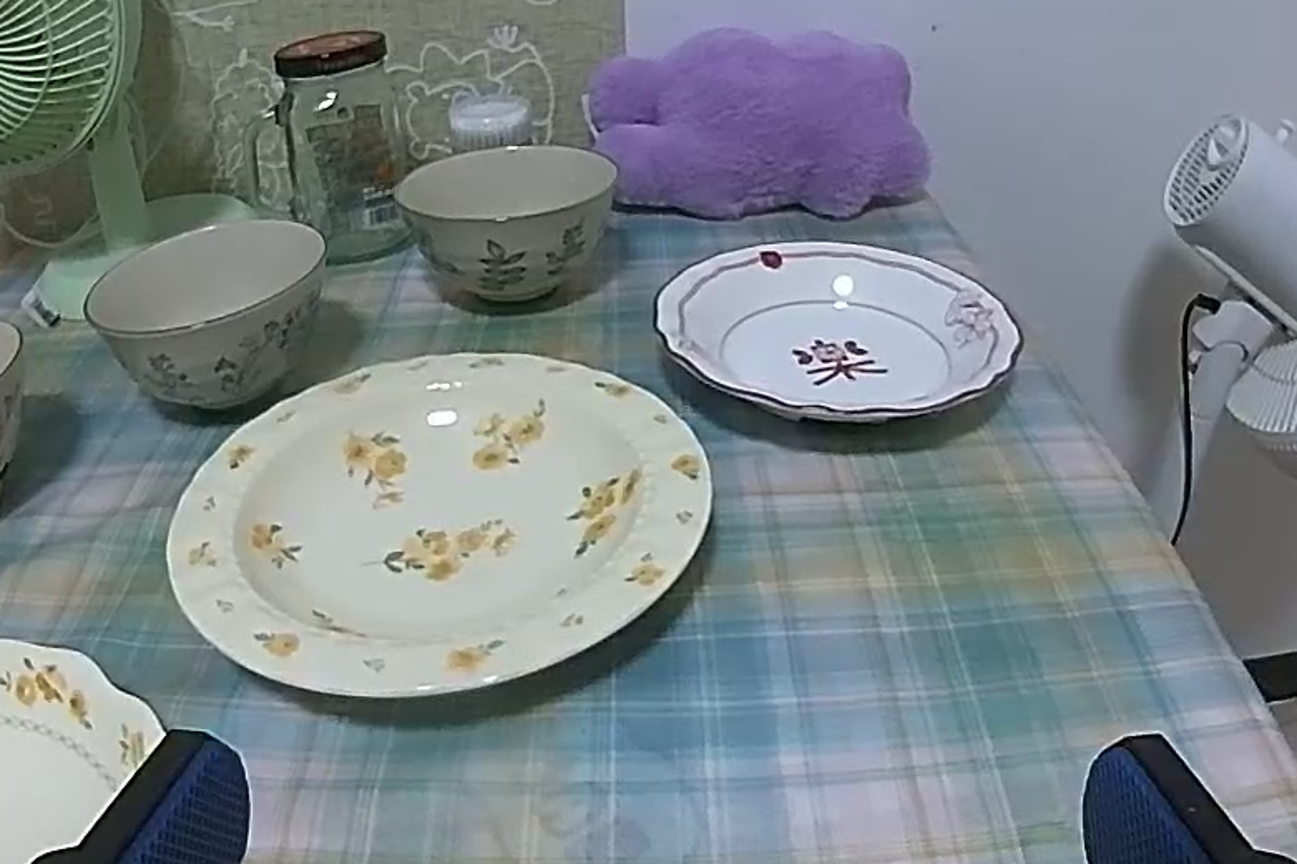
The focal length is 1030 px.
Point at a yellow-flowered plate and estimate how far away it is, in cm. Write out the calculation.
Position in the image: (435, 524)
Edge pixels: (172, 575), (709, 474)
Apparent size = √((709 - 172)² + (575 - 474)²) = 546 px
True size ≈ 20.4 cm
Distance = focal length × true size / apparent size = 1030 × 20.4 / 546 = 38.5 cm
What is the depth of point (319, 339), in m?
0.556
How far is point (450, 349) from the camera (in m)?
0.541
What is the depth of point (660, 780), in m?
0.309
